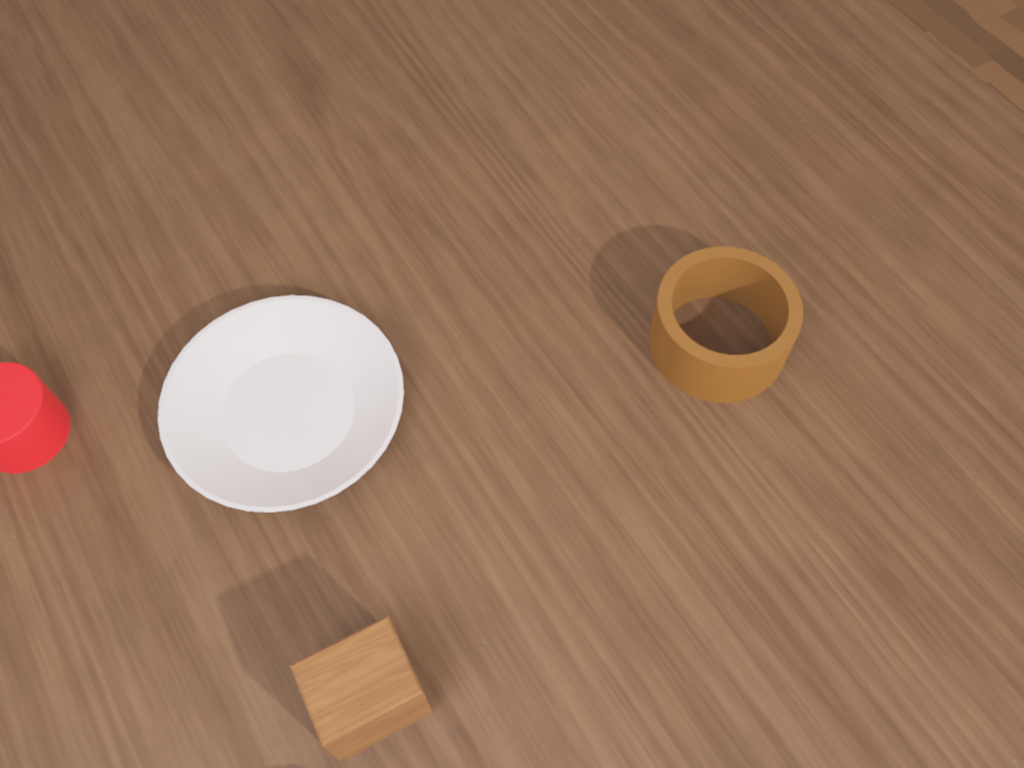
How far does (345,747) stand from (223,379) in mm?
262

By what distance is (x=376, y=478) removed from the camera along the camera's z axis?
62.0cm

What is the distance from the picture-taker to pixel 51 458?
0.627 metres

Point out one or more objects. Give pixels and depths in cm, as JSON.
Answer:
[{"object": "block", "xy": [360, 690], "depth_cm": 49.5}, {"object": "plate", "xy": [280, 403], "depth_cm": 64.2}]

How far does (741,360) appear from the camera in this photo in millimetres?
604

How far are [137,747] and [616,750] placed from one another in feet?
0.888

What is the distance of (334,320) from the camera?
2.156 ft

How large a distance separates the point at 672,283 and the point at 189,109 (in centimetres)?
42.4

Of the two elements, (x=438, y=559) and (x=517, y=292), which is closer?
(x=438, y=559)

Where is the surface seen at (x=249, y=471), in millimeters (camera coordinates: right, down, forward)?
(-169, 56, 616)

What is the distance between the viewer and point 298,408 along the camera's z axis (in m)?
0.640

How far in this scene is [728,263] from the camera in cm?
64.8

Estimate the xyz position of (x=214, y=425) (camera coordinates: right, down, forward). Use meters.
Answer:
(-0.196, 0.027, 0.633)

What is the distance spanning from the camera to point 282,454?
2.048 feet

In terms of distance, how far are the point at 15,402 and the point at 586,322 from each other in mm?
375

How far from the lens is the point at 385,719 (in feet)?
1.655

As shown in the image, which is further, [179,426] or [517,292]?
[517,292]

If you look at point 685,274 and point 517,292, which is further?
point 517,292
